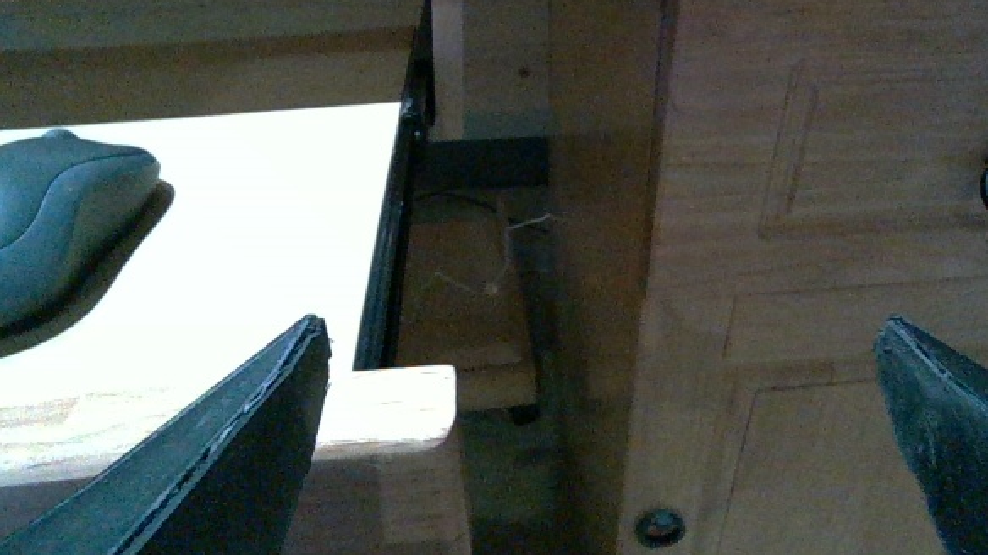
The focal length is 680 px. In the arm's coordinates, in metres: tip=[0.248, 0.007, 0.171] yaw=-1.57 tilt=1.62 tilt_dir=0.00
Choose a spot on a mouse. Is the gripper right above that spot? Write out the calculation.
Mouse: pixel (60, 219)
Spot straight below the gripper: below the image
Error right in the image: about -0.149 m
Error up in the image: about 0.090 m
Image right, in the arm's axes = (cos(yaw), sin(yaw)) = (cos(-1.57), sin(-1.57)) = (0.001, -1.000)
Image up, in the arm's axes = (-sin(yaw), cos(yaw)) = (1.000, 0.001)
Move = error right * image right + error up * image up = -0.149 * (0.001, -1.000) + 0.090 * (1.000, 0.001) = (0.090, 0.149) m
New position = tip + move = (0.248, 0.007) + (0.090, 0.149) = (0.338, 0.156) m
Distance to move = sqrt(0.090^2 + 0.149^2) = 0.174 m
Lined up (within 0.02 m)? 0.174 >= 0.02, so no
